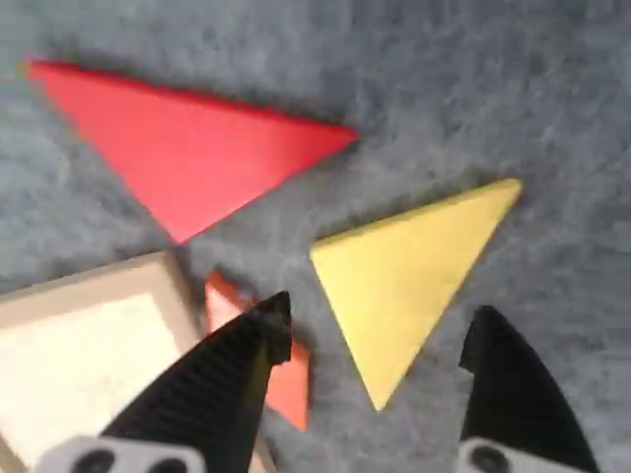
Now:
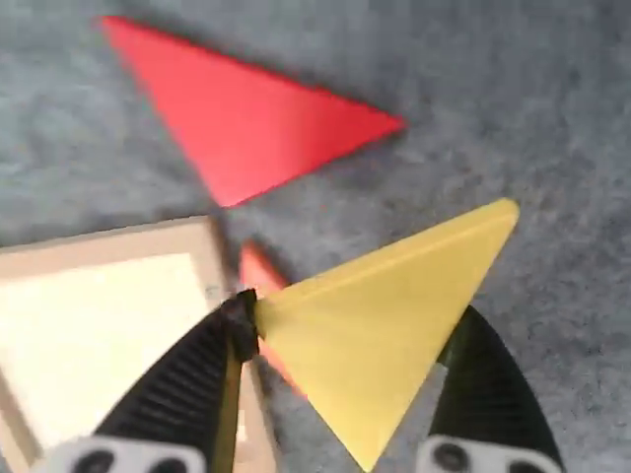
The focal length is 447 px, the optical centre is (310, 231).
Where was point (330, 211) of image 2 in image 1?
[295, 233]
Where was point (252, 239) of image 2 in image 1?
[216, 270]
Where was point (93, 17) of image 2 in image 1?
[15, 63]
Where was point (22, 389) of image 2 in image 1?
[16, 438]
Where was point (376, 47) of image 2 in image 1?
[314, 58]
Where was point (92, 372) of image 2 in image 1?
[80, 417]
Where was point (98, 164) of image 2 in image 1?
[49, 211]
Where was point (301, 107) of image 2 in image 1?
[242, 133]
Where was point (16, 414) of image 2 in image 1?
[14, 462]
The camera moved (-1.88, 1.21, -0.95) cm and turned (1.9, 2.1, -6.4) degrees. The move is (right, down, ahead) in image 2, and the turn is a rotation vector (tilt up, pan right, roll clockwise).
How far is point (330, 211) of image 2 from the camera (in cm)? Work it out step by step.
Match in image 1: (295, 233)
Lens distortion: small
Corrected for the turn = (295, 233) rotated by (-1.9, -2.1, 6.4) degrees = (278, 245)
Shift in x = 278 - 330 = -52 px
Pixels from centre = 278 - 310 = -32 px
Depth = (focal length × move right - pixels from centre × move ahead) / shift = (447 × (-1.88) - (-32) × (-0.95)) / (-52) = (-840.36 - 30.4) / (-52) = -870.76 / (-52) = 16.7 cm
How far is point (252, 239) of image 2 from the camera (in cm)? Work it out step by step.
Match in image 1: (216, 270)
Lens distortion: small
Corrected for the turn = (216, 270) rotated by (-1.9, -2.1, 6.4) degrees = (194, 274)
Shift in x = 194 - 252 = -58 px
Pixels from centre = 194 - 310 = -116 px
Depth = (focal length × move right - pixels from centre × move ahead) / shift = (447 × (-1.88) - (-116) × (-0.95)) / (-58) = (-840.36 - 110.2) / (-58) = -950.56 / (-58) = 16.4 cm
